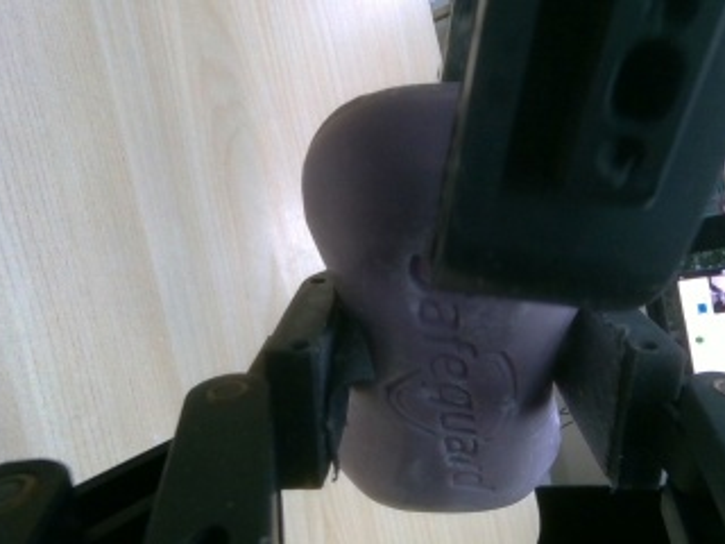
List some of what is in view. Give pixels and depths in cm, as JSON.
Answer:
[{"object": "purple soap bar", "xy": [427, 341], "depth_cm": 8.1}]

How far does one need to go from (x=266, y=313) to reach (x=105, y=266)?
0.267 ft

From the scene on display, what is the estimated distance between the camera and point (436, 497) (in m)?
0.092

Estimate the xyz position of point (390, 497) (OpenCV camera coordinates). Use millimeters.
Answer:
(6, 44, 95)

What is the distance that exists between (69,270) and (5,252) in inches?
0.73

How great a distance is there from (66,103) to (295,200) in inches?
4.75

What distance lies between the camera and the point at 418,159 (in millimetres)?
66

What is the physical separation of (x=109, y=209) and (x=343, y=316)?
0.137 metres

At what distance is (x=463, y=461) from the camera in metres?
0.088

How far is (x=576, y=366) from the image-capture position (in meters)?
0.084

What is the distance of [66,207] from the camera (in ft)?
0.579

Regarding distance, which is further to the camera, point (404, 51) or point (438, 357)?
point (404, 51)

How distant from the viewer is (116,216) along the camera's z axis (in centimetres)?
19.1

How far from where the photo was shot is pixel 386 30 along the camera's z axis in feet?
1.354

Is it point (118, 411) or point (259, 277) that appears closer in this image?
point (118, 411)

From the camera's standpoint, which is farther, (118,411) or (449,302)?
(118,411)

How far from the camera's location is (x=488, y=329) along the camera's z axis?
3.13 inches

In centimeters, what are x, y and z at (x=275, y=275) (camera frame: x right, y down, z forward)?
(-4.4, 0.2, 25.8)
